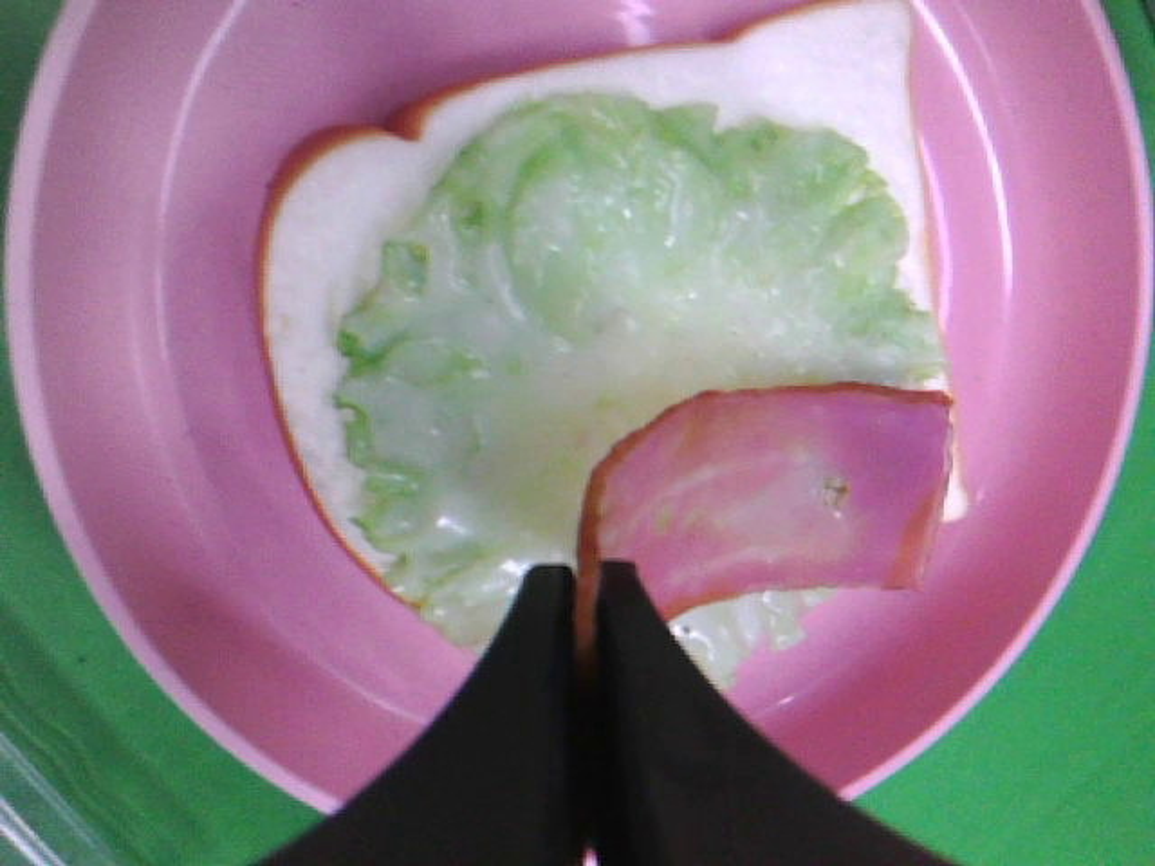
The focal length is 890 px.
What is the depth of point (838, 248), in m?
0.17
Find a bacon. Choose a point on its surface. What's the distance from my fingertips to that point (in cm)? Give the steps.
Where the fingertips would meet: at (573, 627), depth ≈ 12.1 cm
Bacon: at (764, 488), depth ≈ 16.0 cm
Ahead = object depth - fingertip depth = 16.0 - 12.1 = 3.9 cm
Right of the fingertips ≈ 3.4 cm
Down from the fingertips ≈ -1.5 cm
Distance = √(ahead² + right² + down²) = √(3.9² + 3.4² + (-1.5)²) = 5.4 cm
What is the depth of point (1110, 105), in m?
0.17
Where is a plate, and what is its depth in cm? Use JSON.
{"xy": [166, 112], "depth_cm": 14.5}
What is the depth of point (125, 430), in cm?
14.9
